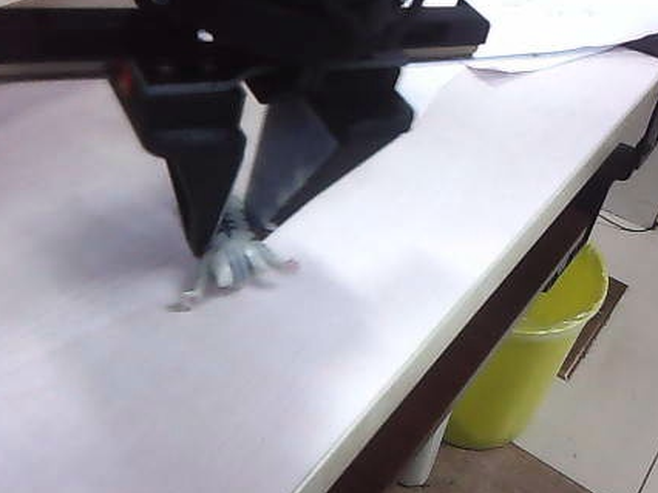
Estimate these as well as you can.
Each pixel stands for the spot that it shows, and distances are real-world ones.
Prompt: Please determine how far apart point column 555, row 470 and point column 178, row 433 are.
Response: 94.1 cm.

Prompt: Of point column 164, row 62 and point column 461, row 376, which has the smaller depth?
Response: Point column 164, row 62.

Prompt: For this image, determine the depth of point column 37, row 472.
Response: 19.9 cm.

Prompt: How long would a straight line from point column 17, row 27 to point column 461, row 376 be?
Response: 26.8 cm.

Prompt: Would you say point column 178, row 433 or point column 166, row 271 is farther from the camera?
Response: Point column 166, row 271.

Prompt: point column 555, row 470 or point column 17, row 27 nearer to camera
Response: Point column 17, row 27.

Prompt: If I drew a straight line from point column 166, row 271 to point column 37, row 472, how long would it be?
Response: 8.7 cm.

